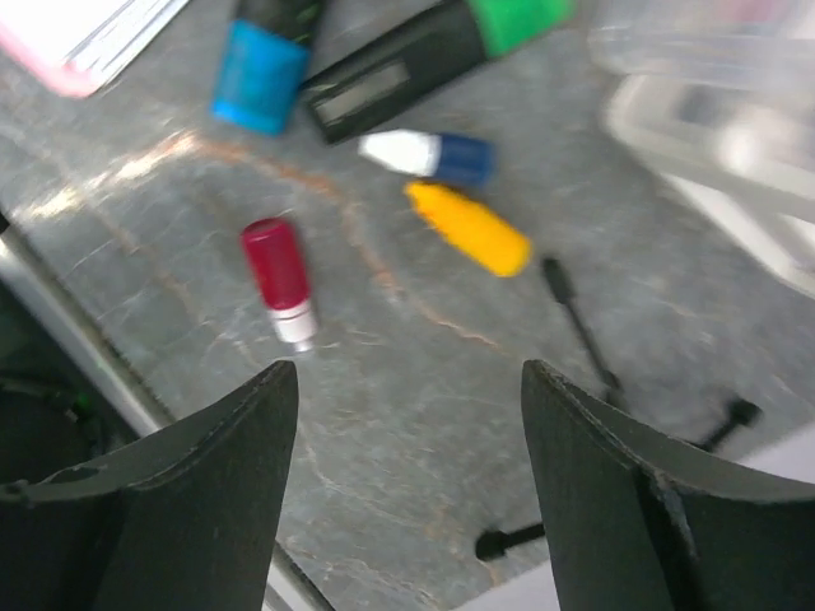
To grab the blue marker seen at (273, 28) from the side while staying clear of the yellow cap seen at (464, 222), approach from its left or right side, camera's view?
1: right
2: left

2

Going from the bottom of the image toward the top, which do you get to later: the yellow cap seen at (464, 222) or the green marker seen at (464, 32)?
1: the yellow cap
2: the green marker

2

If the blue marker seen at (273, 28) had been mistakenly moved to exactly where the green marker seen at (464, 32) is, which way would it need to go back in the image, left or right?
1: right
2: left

2

